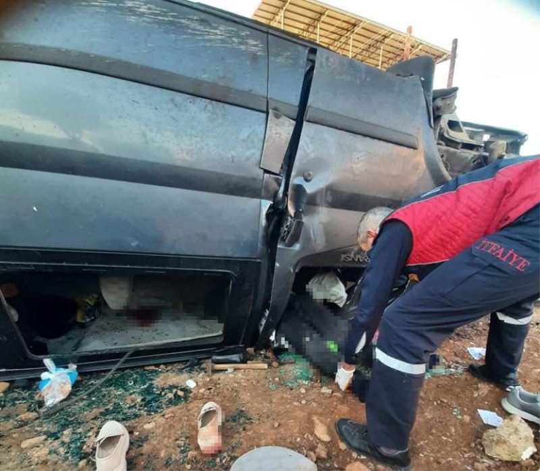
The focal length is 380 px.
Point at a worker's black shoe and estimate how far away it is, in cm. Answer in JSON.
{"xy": [493, 377], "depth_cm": 193.9}
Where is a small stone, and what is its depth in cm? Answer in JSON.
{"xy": [509, 440], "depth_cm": 145.8}
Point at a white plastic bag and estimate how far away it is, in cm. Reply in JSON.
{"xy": [57, 382], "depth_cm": 161.7}
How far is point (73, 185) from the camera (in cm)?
146.5
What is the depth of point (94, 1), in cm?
152.2
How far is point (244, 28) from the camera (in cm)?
171.2
